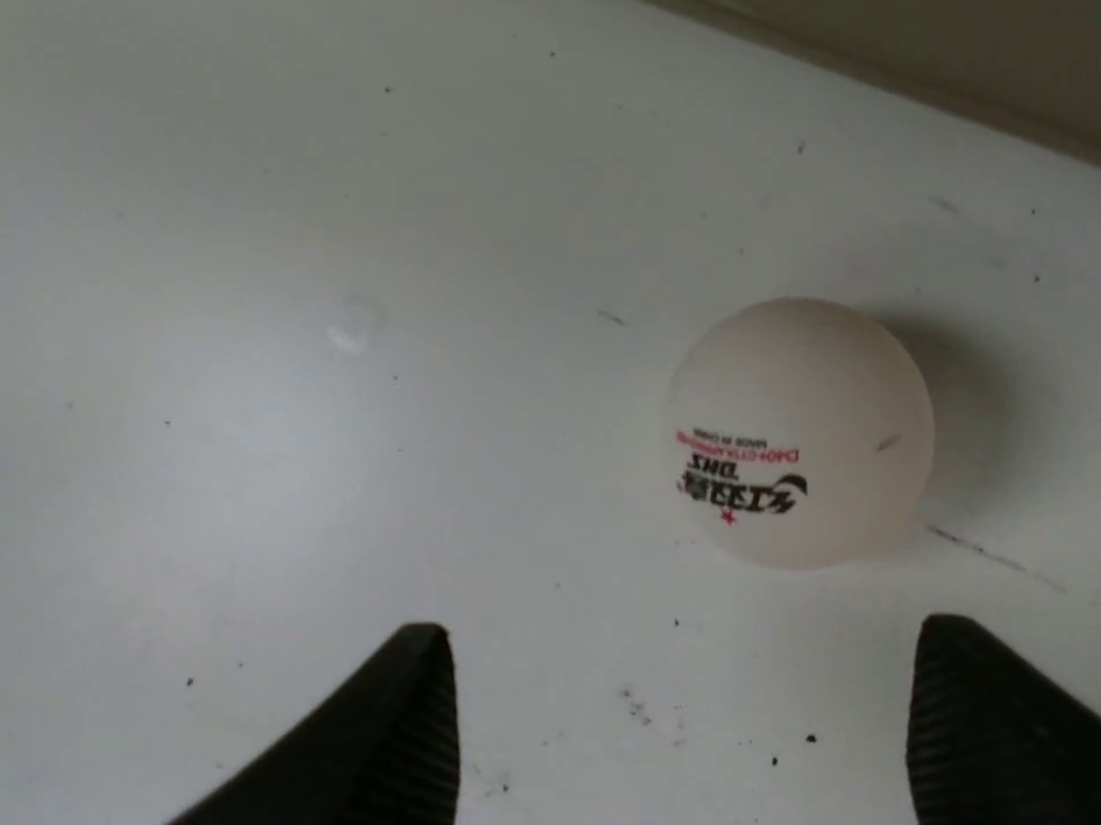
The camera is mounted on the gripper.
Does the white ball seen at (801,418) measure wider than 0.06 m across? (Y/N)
N

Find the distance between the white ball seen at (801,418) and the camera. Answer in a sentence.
In this image, the depth of the white ball seen at (801,418) is roughly 14.1 cm.

